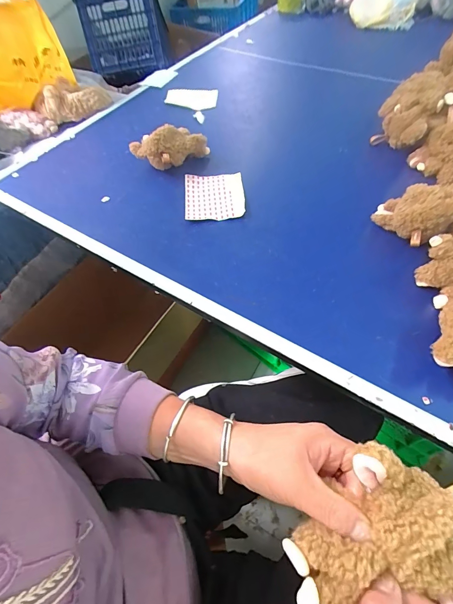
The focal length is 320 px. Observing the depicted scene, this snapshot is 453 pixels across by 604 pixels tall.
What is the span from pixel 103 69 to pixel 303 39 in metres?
0.76

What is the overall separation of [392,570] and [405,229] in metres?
0.38

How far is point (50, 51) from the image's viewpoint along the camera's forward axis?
0.65 metres

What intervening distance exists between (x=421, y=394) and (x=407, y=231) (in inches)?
8.67

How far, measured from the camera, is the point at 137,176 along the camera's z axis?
571 mm

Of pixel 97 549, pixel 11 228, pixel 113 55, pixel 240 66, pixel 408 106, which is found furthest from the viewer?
pixel 113 55

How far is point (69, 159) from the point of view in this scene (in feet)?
2.01

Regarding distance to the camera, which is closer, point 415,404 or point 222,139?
point 415,404

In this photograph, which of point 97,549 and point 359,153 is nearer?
point 97,549

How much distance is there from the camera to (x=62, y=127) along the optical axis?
0.70m

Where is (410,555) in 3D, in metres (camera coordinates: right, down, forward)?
(0.117, 0.161, 0.200)

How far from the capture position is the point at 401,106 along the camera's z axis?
55.1cm

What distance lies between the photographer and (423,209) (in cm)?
41.4

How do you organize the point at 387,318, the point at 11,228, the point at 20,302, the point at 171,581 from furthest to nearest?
the point at 20,302 > the point at 11,228 > the point at 387,318 > the point at 171,581

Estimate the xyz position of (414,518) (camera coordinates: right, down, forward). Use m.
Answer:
(0.124, 0.143, 0.208)

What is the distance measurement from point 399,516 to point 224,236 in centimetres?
38.9

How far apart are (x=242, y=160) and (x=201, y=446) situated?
0.52 metres

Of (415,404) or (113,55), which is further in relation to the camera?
(113,55)

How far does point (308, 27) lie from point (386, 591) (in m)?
1.28

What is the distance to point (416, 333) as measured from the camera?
0.38m

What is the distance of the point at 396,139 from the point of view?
0.57 m

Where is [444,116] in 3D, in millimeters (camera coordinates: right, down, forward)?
(370, -315, 535)

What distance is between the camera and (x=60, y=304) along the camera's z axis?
76.7 centimetres
